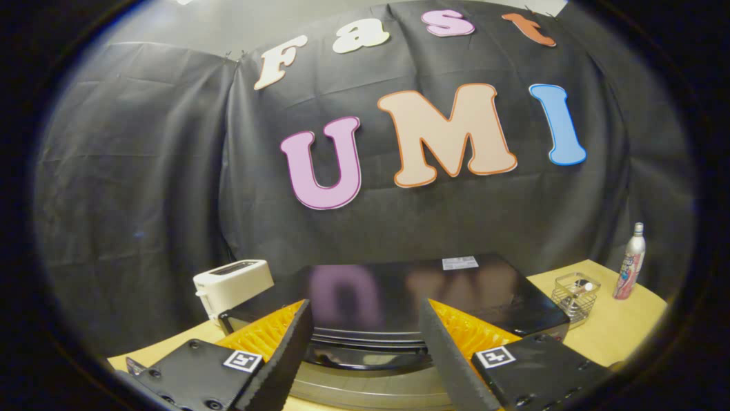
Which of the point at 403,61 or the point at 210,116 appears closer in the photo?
the point at 403,61

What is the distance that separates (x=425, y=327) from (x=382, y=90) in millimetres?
673

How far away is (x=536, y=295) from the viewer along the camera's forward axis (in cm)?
14.4

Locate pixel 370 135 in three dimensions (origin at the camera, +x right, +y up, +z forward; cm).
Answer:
(1.4, 22.4, 60.6)

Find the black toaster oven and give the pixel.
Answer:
[406,287]

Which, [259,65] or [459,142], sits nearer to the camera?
[459,142]

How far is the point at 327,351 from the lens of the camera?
0.14 m

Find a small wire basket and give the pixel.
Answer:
[575,296]

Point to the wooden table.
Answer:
(613,342)

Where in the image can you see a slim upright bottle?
(631, 263)

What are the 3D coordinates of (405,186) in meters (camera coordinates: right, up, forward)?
(0.106, 0.059, 0.587)

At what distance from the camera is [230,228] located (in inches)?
30.92

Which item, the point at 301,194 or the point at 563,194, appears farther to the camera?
the point at 301,194

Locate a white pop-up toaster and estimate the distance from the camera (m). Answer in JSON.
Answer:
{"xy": [233, 286], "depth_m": 0.428}

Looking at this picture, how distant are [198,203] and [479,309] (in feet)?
3.09

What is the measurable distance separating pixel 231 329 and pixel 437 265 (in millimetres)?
277

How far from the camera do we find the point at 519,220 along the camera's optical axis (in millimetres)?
503

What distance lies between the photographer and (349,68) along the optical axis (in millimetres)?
628

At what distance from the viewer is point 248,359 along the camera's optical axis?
58 mm

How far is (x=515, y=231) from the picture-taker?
510mm

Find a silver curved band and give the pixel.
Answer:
[364, 388]

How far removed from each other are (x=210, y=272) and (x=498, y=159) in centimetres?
84.3

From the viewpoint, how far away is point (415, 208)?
58.7 centimetres
